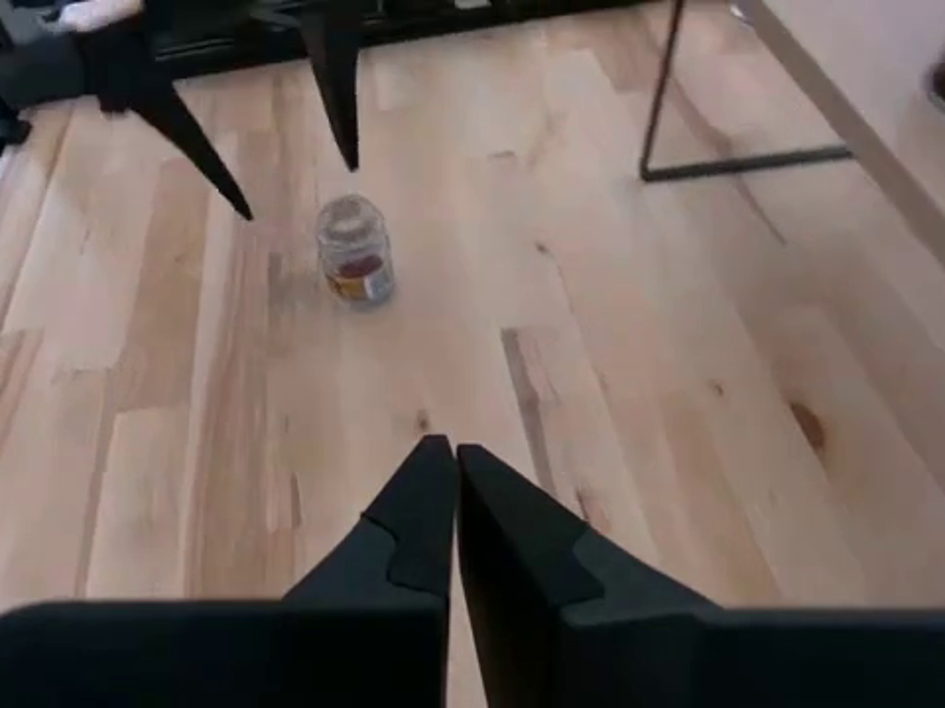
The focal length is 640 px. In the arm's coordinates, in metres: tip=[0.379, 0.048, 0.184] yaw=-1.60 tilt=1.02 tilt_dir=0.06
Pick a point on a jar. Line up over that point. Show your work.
Jar: pixel (355, 252)
Spot straight below the gripper: (485, 690)
Error right in the image ~ -0.053 m
Error up in the image ~ 0.207 m
Image right, in the arm's axes = (cos(yaw), sin(yaw)) = (cos(-1.60), sin(-1.60)) = (-0.029, -1.000)
Image up, in the arm's axes = (-sin(yaw), cos(yaw)) = (1.000, -0.029)
Move = error right * image right + error up * image up = -0.053 * (-0.029, -1.000) + 0.207 * (1.000, -0.029) = (0.209, 0.047) m
New position = tip + move = (0.379, 0.048) + (0.209, 0.047) = (0.588, 0.095) m
Length of the move = sqrt(0.209**2 + 0.047**2) = 0.214 m
Lined up to begin with (within 0.02 m)? 0.214 >= 0.02, so no
